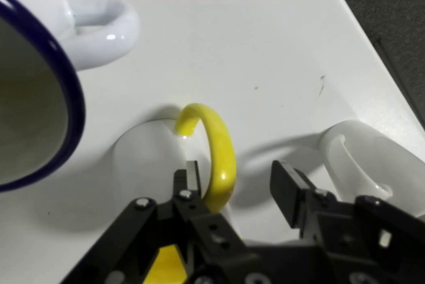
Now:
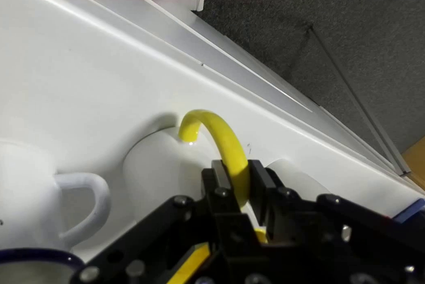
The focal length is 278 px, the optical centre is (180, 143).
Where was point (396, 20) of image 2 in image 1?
out of view
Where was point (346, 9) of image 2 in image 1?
[423, 26]
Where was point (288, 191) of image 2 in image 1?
on the gripper
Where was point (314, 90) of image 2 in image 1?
hidden
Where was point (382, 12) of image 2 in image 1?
out of view
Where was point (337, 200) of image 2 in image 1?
on the gripper
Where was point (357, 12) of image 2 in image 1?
out of view
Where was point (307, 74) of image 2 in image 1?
hidden
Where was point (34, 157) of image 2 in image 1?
out of view
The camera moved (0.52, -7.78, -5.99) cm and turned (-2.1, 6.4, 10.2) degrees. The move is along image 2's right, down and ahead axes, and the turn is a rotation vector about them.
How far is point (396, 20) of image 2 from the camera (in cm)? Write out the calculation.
Same point in image 1: out of view, so can't triangulate
Estimated depth ≈ 168.5 cm
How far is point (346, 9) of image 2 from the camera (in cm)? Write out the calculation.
Same point in image 1: (423, 26)
Lens distortion: small
With the camera's turn undone = (423, 26) rotated by (2.1, -6.4, -10.2) degrees = (354, -12)
Disparity in y = -12 - 9 = -21 px
Pixels from centre = -12 - 143 = -155 px
Depth = (focal length · move down - pixels from centre · move ahead) / disparity = (278 · (-7.78) - (-155) · (-5.99)) / (-21) = (-2162.84 - 928.45) / (-21) = -3091.29 / (-21) = 147.2 cm
